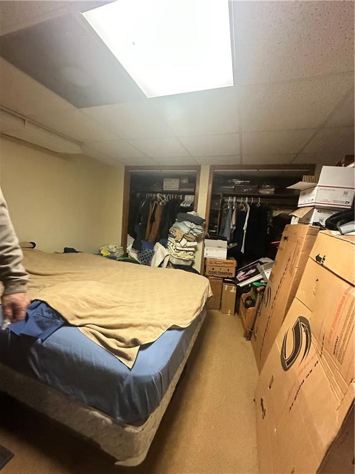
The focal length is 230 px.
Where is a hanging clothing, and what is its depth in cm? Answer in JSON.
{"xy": [245, 228], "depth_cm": 264.1}
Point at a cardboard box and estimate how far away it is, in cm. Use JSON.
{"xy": [281, 287], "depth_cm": 161.5}
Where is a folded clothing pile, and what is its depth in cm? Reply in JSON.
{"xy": [184, 237], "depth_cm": 264.2}
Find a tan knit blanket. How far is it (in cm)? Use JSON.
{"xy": [116, 299], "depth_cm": 143.4}
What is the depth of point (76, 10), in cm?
90.0
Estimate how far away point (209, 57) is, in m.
1.049
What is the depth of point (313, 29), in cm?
89.0
